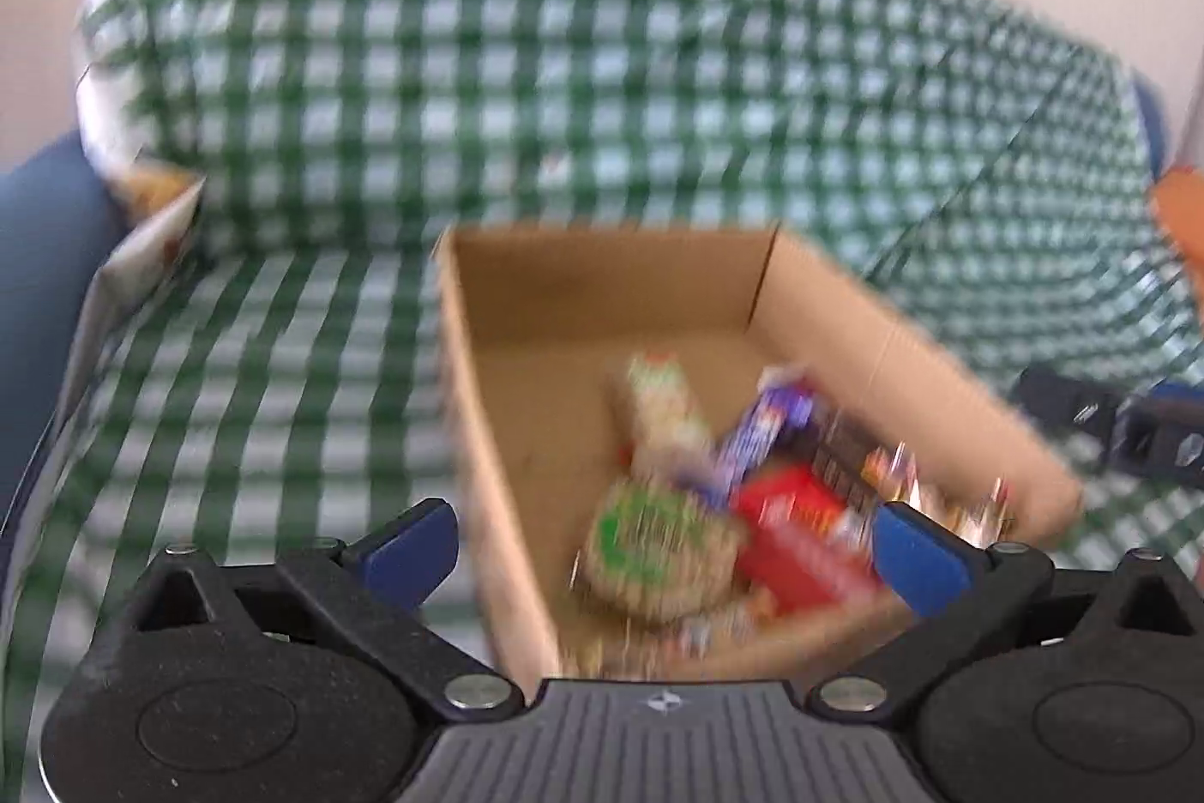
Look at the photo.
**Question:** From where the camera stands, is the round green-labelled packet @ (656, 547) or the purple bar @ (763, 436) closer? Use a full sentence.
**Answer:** Depth-wise, of the round green-labelled packet @ (656, 547) and the purple bar @ (763, 436), the nearer is the round green-labelled packet.

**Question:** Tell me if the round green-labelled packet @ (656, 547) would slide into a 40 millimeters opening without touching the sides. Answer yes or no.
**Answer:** No

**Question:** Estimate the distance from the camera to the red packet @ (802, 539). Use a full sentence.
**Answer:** The range from the camera to the red packet @ (802, 539) is 345 millimeters.

